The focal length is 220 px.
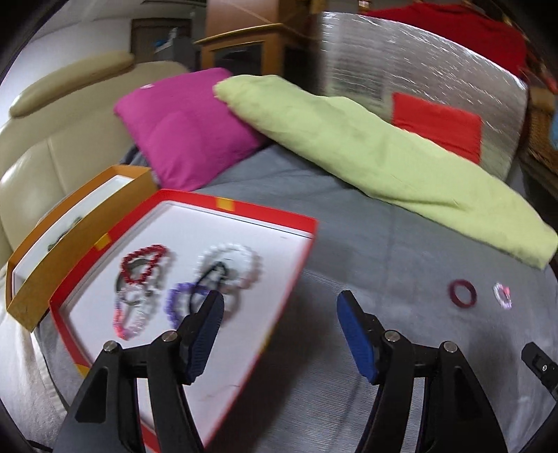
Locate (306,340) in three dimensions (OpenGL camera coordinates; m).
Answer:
(0.025, -0.089, -0.172)

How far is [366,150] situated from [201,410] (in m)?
0.411

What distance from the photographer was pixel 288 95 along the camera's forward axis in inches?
13.48

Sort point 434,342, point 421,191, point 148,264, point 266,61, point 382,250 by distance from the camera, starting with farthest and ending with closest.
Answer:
point 266,61 → point 421,191 → point 382,250 → point 148,264 → point 434,342

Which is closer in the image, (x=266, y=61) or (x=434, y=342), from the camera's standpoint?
(x=434, y=342)

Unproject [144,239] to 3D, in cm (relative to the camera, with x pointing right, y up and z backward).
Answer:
(-18.9, 0.0, -25.9)

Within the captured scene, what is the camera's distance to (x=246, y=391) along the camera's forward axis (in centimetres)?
13.5

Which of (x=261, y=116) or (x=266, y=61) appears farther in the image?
(x=266, y=61)

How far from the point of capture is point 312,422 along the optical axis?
0.382 feet

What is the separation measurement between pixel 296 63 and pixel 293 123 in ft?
2.156

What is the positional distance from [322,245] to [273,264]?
7.4 centimetres

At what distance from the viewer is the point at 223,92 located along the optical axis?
0.361 meters

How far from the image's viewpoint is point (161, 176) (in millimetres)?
341

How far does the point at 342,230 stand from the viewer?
28.3 cm

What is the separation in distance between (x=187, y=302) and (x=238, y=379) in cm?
8.5

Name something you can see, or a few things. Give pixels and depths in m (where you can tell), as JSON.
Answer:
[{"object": "bed cover", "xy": [348, 265], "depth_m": 0.238}, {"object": "orange box", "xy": [70, 223]}, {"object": "folded light-green blanket", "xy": [367, 152], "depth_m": 0.325}, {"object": "dark red ring bracelet", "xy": [462, 293]}, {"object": "pink cushion", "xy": [187, 129], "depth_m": 0.352}, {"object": "clear pink bead bracelet", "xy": [503, 294]}]

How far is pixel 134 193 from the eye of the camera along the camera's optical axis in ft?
0.956

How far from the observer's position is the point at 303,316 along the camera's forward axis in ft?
0.627
